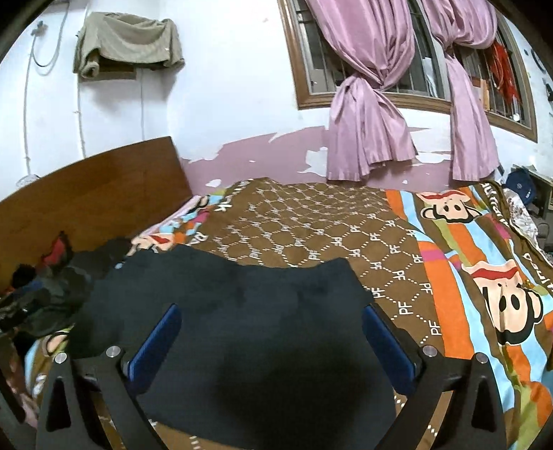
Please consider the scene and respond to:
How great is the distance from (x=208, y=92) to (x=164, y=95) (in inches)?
15.38

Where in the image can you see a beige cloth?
(126, 42)

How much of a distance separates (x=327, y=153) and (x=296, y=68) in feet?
1.720

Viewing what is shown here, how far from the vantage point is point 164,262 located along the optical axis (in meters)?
0.322

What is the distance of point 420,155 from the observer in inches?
37.84

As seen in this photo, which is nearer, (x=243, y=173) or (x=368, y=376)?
(x=368, y=376)

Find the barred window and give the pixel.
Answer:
(321, 60)

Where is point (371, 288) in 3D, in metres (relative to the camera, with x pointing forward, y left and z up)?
(0.401, -0.194, -0.125)

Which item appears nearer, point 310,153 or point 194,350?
point 194,350

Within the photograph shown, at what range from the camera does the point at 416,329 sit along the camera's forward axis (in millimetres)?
267

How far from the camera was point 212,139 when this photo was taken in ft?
4.230

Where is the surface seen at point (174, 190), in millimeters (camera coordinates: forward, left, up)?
(1294, 660, 232)

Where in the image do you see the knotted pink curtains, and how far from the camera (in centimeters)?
(370,112), 90.9 centimeters

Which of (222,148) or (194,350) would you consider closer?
(194,350)

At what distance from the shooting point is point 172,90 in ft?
3.897

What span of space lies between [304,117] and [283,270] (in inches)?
39.42

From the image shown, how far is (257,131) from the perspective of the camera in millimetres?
1197

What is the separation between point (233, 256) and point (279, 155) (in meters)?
0.833

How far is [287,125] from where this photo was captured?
1.137m

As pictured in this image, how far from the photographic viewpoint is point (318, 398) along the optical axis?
165 millimetres
